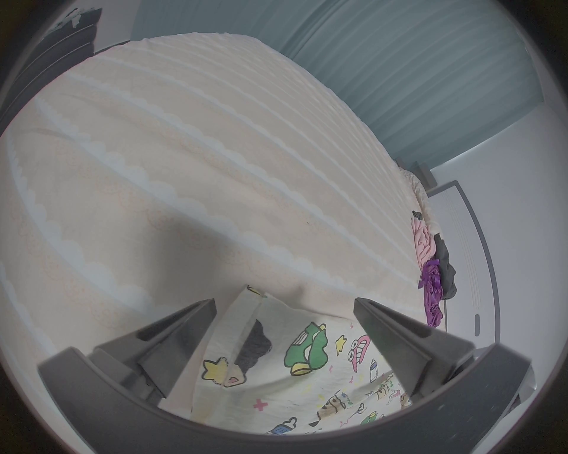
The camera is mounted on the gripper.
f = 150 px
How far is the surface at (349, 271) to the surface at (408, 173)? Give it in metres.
Around 1.433 metres.

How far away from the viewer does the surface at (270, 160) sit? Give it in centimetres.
Estimated at 18.2 centimetres.

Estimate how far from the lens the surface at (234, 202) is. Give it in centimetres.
13.6 centimetres, roughly.

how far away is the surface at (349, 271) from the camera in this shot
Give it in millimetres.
The camera is 193 millimetres from the surface at (349, 271).

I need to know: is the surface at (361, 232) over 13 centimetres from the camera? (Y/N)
Y

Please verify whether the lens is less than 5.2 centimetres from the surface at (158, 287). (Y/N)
N

